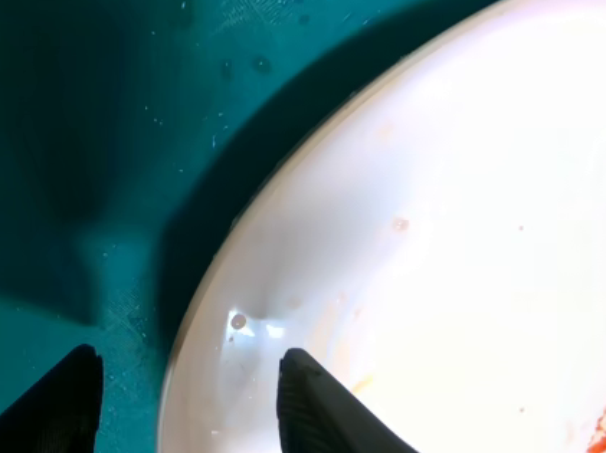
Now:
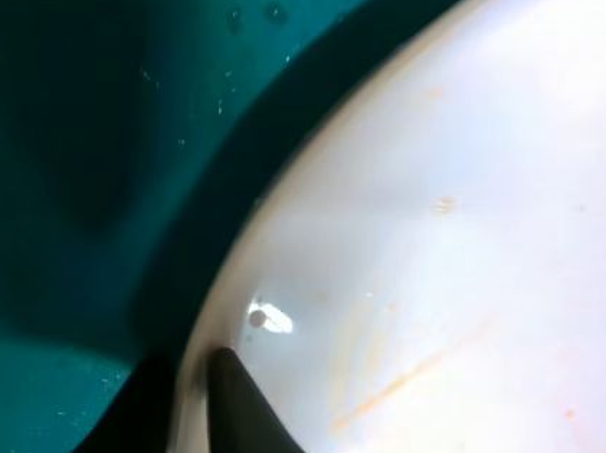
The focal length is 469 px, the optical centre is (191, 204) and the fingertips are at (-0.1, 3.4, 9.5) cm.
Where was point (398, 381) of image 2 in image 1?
[364, 380]
